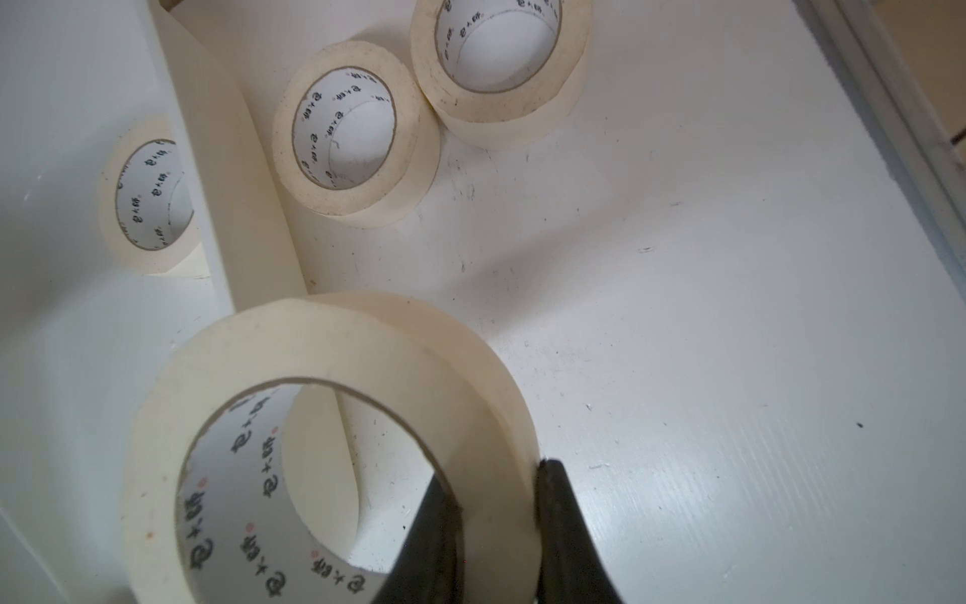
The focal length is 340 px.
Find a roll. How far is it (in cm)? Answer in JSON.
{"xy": [357, 129], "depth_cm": 27.0}
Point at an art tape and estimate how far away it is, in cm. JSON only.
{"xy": [498, 53], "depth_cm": 24.9}
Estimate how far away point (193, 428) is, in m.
0.09
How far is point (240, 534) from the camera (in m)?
0.11
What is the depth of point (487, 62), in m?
0.25
